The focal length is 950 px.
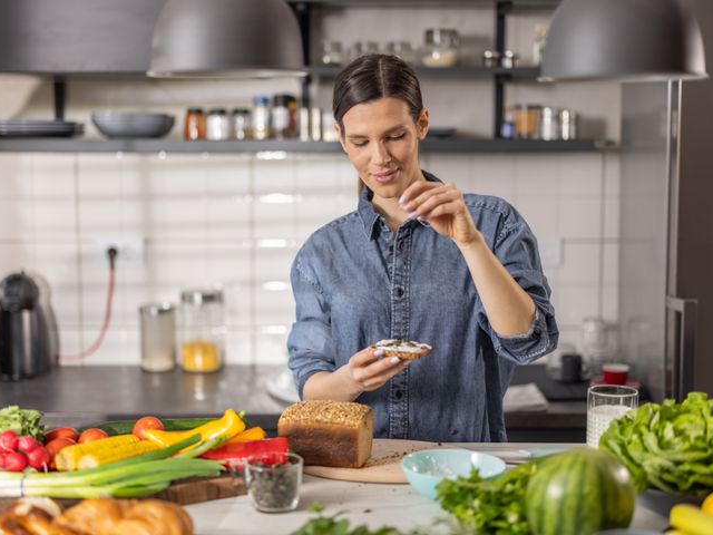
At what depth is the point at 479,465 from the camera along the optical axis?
171 centimetres

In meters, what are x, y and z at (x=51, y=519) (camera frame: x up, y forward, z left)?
(-0.39, 1.48, 0.47)

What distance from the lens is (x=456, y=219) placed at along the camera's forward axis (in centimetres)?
176

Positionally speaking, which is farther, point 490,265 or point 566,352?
point 566,352

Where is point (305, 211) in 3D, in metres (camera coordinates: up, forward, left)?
(0.22, 3.80, 0.20)

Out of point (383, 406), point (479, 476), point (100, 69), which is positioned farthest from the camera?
point (100, 69)

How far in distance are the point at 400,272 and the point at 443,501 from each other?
0.77 meters

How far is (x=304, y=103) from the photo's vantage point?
3.63 metres

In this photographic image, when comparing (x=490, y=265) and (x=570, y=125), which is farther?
(x=570, y=125)

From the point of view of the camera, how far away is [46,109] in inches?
149

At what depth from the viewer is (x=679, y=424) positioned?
1.56 metres

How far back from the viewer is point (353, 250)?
219 centimetres

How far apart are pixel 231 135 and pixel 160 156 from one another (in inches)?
14.0

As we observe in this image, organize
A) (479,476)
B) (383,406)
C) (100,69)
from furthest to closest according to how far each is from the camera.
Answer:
1. (100,69)
2. (383,406)
3. (479,476)

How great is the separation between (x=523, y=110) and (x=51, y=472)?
2.43 m

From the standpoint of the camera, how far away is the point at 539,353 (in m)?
1.96

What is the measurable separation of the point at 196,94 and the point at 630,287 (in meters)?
1.84

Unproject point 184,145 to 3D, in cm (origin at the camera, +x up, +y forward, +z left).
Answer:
(44, 345, 62)

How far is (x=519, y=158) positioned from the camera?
3.77m

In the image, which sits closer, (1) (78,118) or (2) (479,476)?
(2) (479,476)

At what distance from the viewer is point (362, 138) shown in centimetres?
200

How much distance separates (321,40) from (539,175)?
101 cm

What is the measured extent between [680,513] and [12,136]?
284 centimetres
